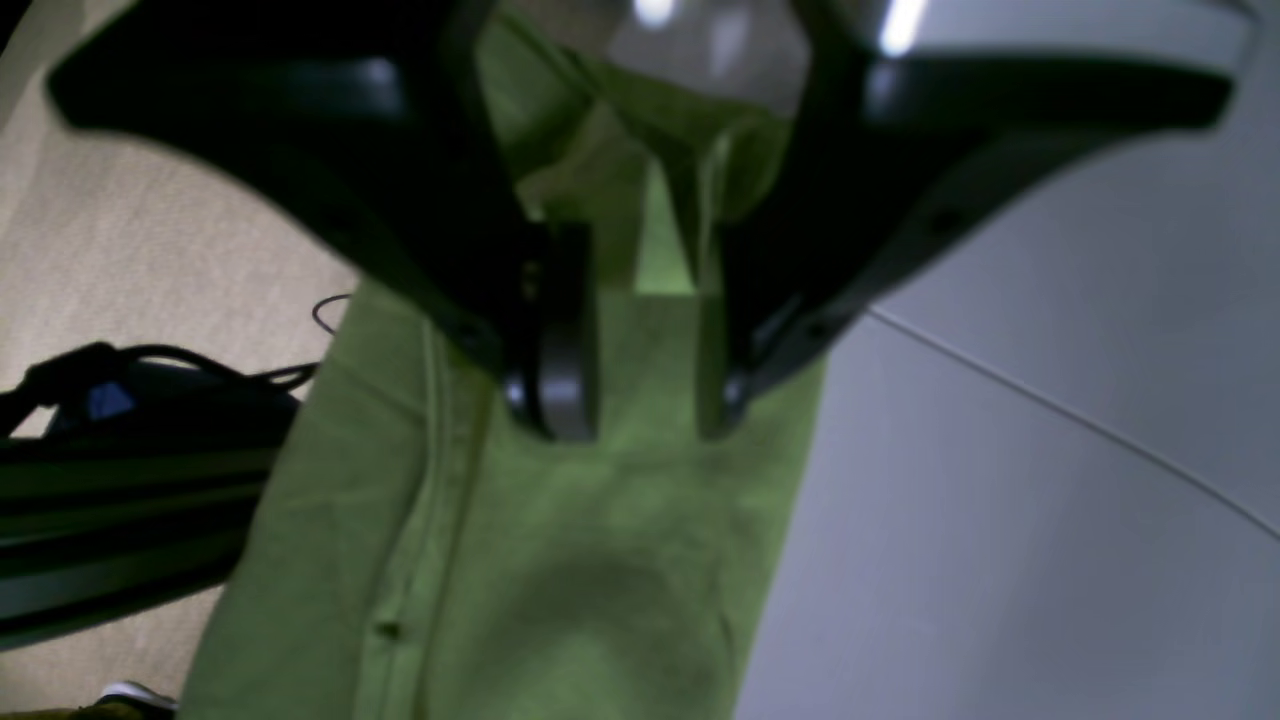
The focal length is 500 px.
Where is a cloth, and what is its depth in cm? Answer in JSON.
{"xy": [491, 573], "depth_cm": 14.7}
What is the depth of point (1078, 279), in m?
0.152
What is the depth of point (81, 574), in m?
0.189
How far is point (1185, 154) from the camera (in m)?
0.153
